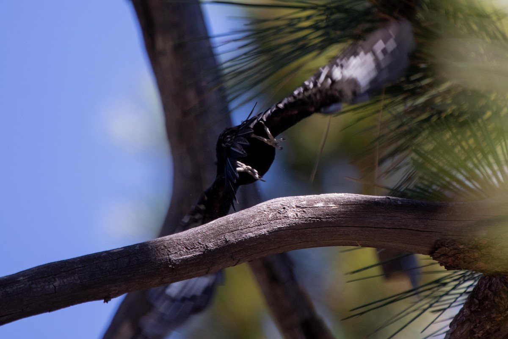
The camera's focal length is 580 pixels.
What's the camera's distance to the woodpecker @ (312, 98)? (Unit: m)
around 0.561 metres
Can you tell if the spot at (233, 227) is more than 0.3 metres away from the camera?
yes
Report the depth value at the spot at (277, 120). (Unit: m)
around 0.574 metres
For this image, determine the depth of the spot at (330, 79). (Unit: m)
around 0.543 metres
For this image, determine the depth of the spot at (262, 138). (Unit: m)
around 0.552 metres
